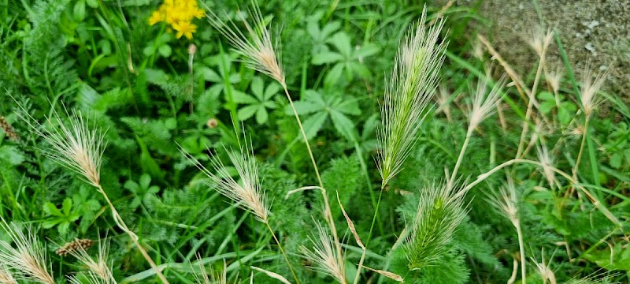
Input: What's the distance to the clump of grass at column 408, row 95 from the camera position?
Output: 38.8 cm from the camera.
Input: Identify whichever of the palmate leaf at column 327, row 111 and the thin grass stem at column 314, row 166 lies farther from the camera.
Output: The palmate leaf sits farther back.
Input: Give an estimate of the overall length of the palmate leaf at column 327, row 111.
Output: Estimated 5.2 cm.
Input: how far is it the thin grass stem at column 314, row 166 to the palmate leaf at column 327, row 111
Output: Around 13.5 cm, point to point.
